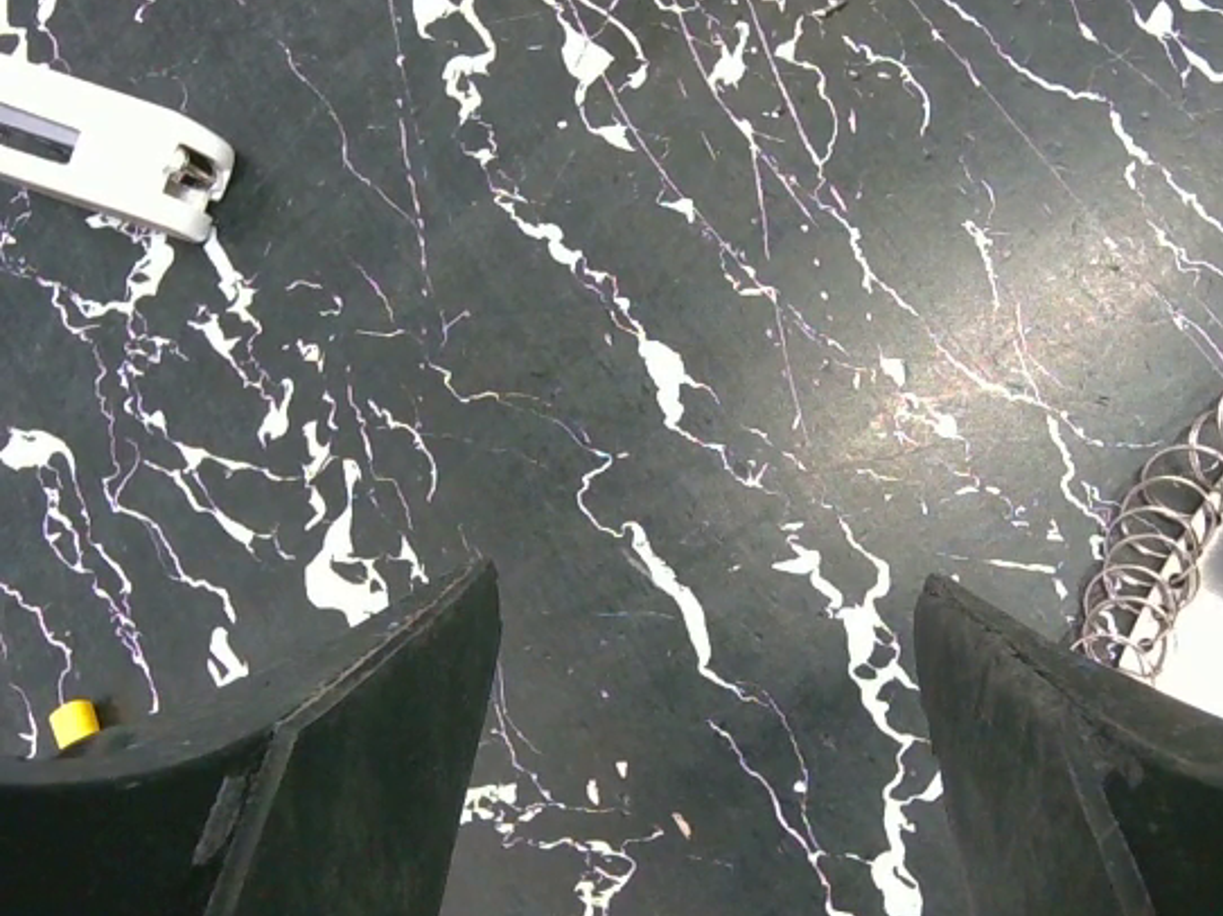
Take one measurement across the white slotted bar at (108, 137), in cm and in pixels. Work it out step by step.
True span: about 3.9 cm
Edge pixels: (86, 205), (123, 94)
Span in the image = sqrt((123 - 86)^2 + (205 - 94)^2) = 117 px
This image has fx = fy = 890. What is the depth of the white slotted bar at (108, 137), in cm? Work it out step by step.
Depth = focal length * true span / span in the image = 890 * 3.9 / 117 = 29.7 cm
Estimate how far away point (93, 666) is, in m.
0.307
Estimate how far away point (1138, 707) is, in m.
0.088
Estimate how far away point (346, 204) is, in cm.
30.0
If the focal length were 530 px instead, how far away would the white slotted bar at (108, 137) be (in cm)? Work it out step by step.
Depth = focal length * true span / span in the image = 530 * 3.9 / 117 = 17.7 cm
